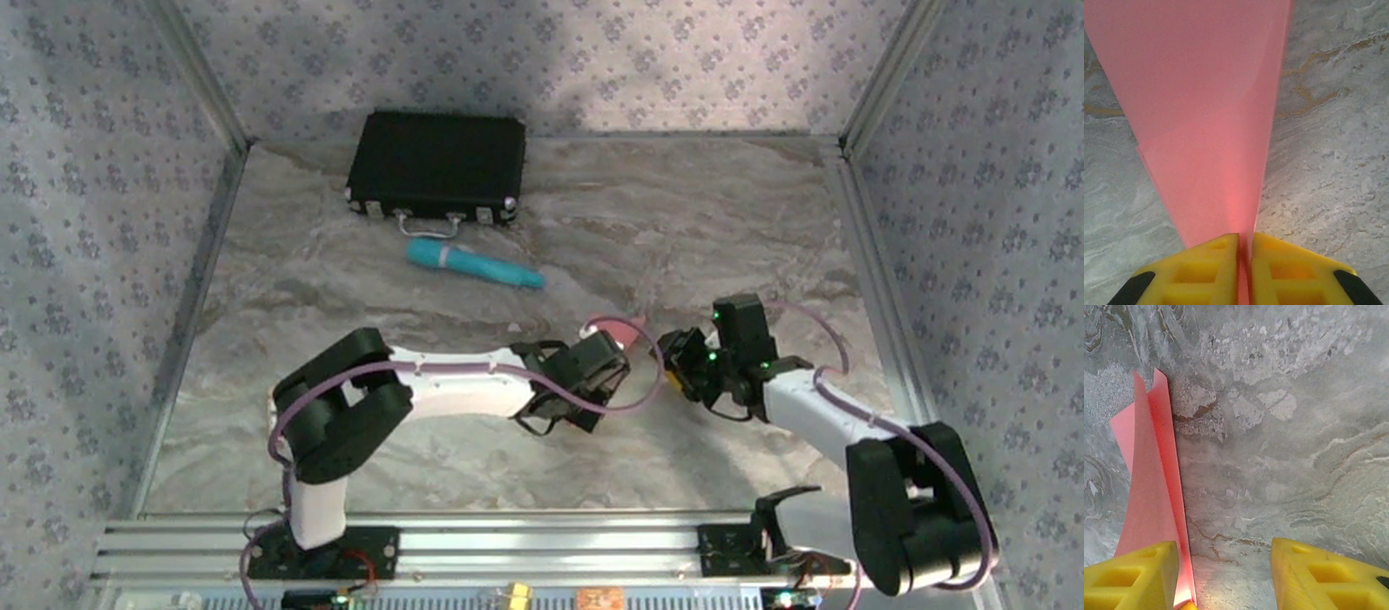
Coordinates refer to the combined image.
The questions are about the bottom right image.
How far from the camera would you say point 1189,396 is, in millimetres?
129
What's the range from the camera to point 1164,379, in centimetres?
13.5
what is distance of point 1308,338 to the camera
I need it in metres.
0.084
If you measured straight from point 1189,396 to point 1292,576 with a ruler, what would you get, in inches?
3.8
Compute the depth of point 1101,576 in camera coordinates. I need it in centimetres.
6.5
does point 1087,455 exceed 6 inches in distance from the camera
yes
